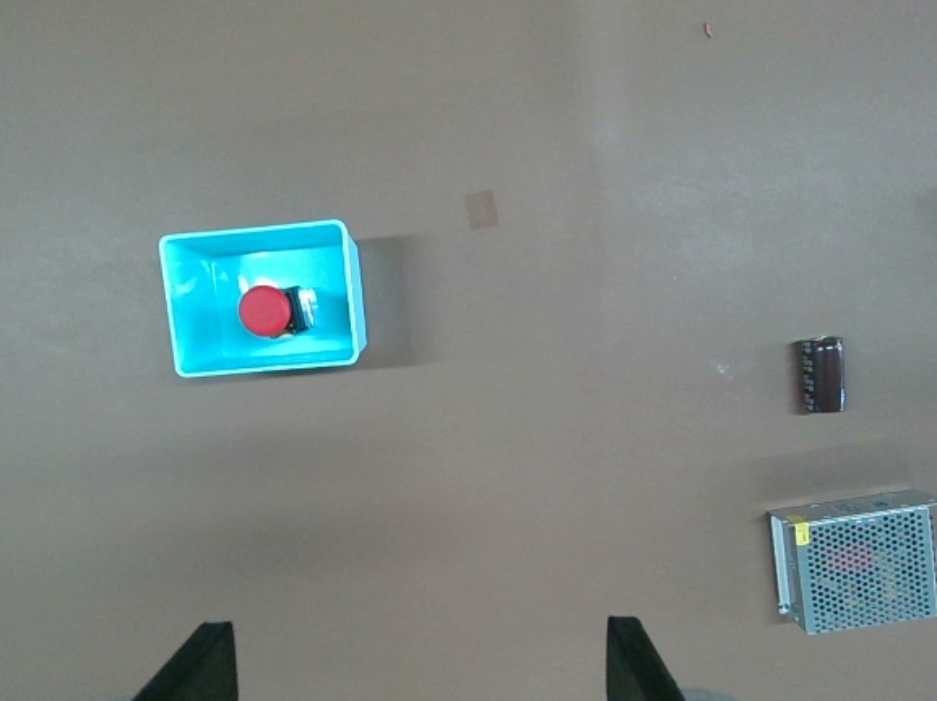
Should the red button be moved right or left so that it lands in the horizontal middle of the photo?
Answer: right
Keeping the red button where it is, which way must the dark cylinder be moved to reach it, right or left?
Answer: left
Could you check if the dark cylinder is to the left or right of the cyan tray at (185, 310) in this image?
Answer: right
